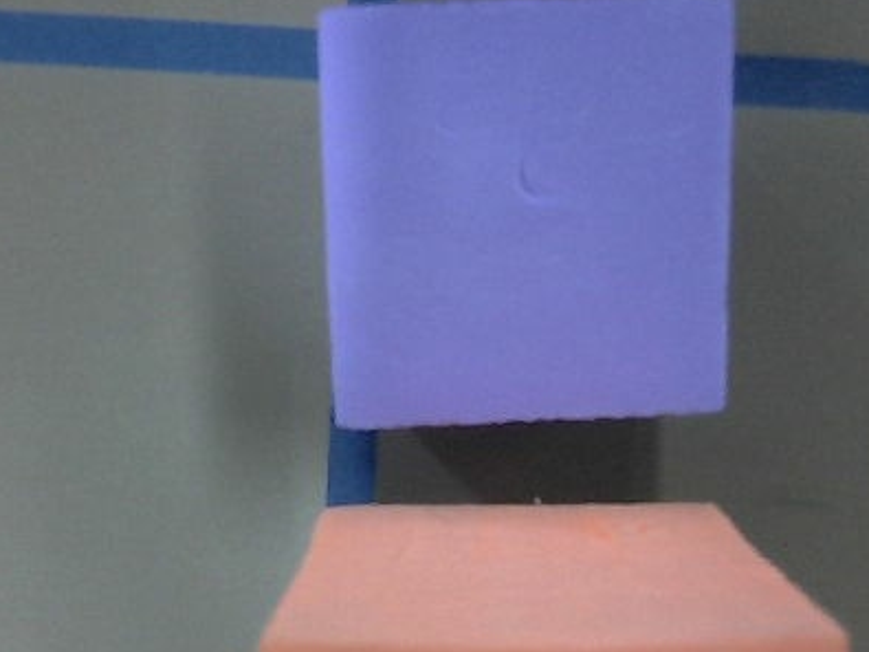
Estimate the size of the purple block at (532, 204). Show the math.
True size ≈ 5.8 cm
Endpoints: (524, 2), (541, 420)
Apparent size = √((541 - 524)² + (420 - 2)²) = 418 px
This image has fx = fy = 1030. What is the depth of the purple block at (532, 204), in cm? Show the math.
Distance = focal length · true size / apparent size = 1030 · 5.8 / 418 = 14.3 cm
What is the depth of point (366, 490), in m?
0.217
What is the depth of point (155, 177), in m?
0.207
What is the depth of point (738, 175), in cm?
20.7
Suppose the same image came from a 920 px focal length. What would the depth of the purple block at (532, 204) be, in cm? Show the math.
Distance = focal length · true size / apparent size = 920 · 5.8 / 418 = 12.8 cm
